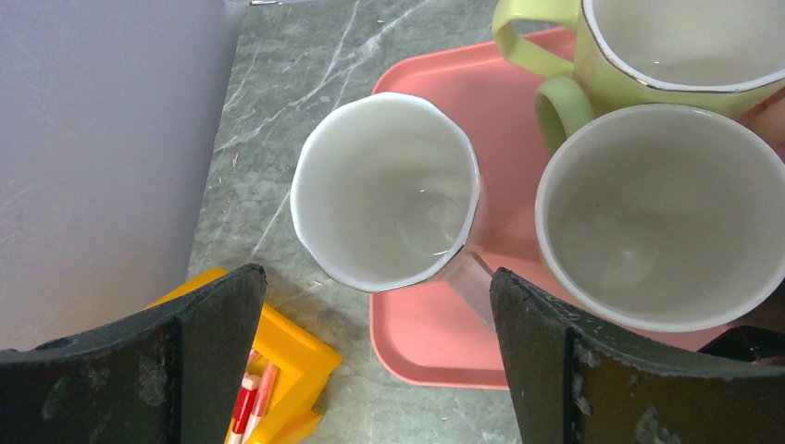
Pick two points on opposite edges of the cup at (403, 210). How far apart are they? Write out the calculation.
Actual span ~ 7.7 cm
Opposite edges: (381, 290), (433, 105)
Apparent span = sqrt((433 - 381)**2 + (290 - 105)**2) = 192 px
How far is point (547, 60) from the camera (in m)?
0.211
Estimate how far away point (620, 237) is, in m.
0.225
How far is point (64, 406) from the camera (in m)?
0.060
